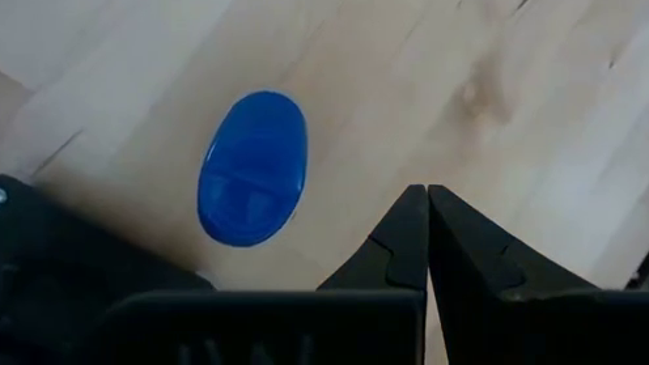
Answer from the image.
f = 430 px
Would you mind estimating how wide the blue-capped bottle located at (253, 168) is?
Around 0.045 m.
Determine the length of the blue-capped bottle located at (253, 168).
Around 0.074 m.
